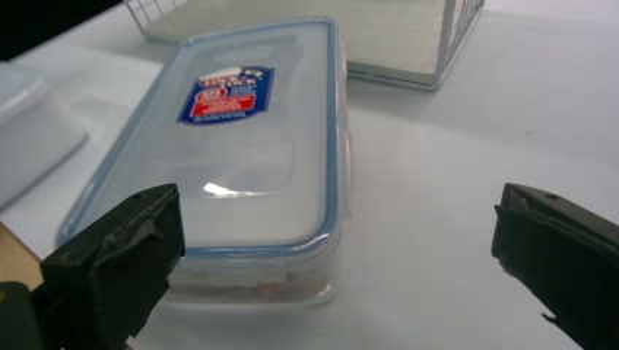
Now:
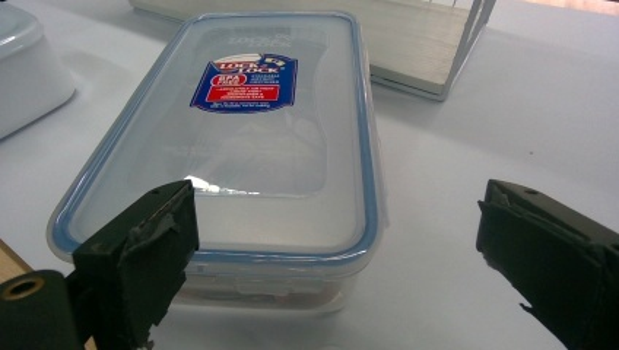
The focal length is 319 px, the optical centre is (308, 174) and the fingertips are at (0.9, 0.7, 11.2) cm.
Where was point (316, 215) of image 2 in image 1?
[283, 209]
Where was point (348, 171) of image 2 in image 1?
[314, 167]
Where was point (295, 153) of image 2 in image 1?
[267, 155]
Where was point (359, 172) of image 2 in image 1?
[324, 167]
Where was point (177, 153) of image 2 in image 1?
[163, 166]
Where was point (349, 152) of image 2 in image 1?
[316, 149]
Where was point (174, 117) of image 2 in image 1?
[163, 134]
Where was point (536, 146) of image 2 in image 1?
[534, 126]
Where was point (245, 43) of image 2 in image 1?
[229, 58]
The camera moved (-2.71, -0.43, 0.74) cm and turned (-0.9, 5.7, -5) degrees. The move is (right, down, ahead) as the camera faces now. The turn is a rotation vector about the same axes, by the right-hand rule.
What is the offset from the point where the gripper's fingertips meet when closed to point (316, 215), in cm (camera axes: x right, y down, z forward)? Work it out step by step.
Same point in image 1: (283, 209)
Lens distortion: small
Corrected for the turn = (283, 209) rotated by (0.9, -5.7, 5) degrees = (248, 201)
Shift in x = 248 - 316 = -68 px
Pixels from centre = 248 - 308 = -60 px
Depth = (focal length * move right - pixels from centre * move ahead) / shift = (319 * (-2.71) - (-60) * 0.74) / (-68) = (-864.49 - (-44.4)) / (-68) = -820.09 / (-68) = 12.1 cm
Right of the camera = (x - centre x) * depth / focal length = (316 - 308) * 12.1 / 319 = 0.3 cm
Down from the camera = (y - centre y) * depth / focal length = (215 - 174) * 12.1 / 319 = 1.6 cm
Offset = (right, down, depth) - fingertips = (0.3, 1.6, 12.1) - (0.9, 0.7, 11.2) = (-0.6, 0.9, 0.9) cm
Would the fingertips close on that exact spot? maybe
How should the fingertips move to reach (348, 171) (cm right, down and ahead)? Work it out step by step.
Same point in image 1: (314, 167)
Lens distortion: small
Corrected for the turn = (314, 167) rotated by (0.9, -5.7, 5) degrees = (283, 161)
Shift in x = 283 - 348 = -65 px
Pixels from centre = 283 - 308 = -25 px
Depth = (focal length * move right - pixels from centre * move ahead) / shift = (319 * (-2.71) - (-25) * 0.74) / (-65) = (-864.49 - (-18.5)) / (-65) = -845.99 / (-65) = 13.0 cm
Right of the camera = (x - centre x) * depth / focal length = (348 - 308) * 13.0 / 319 = 1.6 cm
Down from the camera = (y - centre y) * depth / focal length = (171 - 174) * 13.0 / 319 = -0.1 cm
Offset = (right, down, depth) - fingertips = (1.6, -0.1, 13.0) - (0.9, 0.7, 11.2) = (0.7, -0.8, 1.8) cm
Would the fingertips close on that exact spot? no
